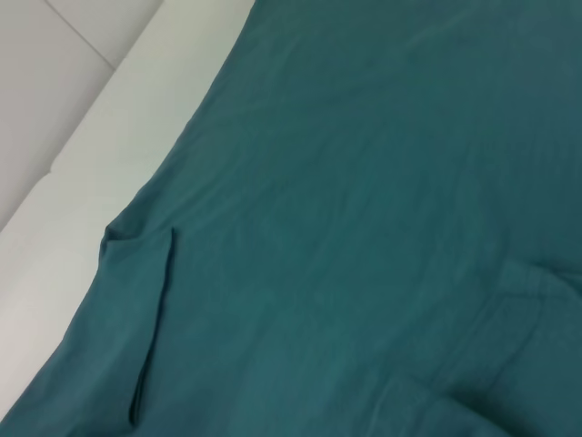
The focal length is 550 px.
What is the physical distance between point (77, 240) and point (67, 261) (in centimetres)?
2.8

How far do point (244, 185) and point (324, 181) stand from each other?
0.308 feet

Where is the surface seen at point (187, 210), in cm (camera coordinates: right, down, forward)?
(-10.2, -1.0, 51.8)

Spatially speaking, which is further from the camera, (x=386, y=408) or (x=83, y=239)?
(x=83, y=239)

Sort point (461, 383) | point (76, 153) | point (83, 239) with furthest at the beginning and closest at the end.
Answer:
point (76, 153), point (83, 239), point (461, 383)

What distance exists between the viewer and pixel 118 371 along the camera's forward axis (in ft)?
1.408

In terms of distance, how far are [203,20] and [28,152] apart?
33.8cm

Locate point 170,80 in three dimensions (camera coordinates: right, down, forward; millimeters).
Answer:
(-174, -194, 765)

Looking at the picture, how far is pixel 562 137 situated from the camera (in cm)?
31.9

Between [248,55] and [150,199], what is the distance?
8.27 inches

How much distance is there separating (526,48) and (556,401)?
0.248m

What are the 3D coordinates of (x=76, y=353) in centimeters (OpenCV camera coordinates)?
(-18.8, 11.3, 47.6)

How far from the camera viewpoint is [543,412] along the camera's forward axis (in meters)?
0.239

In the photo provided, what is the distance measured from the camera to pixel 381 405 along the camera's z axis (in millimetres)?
285

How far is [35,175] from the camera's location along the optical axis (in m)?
0.866

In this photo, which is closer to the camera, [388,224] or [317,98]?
[388,224]

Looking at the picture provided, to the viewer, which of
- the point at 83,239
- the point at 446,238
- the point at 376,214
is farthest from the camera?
the point at 83,239

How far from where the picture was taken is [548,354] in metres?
0.251

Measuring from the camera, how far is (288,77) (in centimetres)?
56.1

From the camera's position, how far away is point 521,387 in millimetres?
250

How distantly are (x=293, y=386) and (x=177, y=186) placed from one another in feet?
0.960

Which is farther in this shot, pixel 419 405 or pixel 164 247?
pixel 164 247

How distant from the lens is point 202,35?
0.796 meters
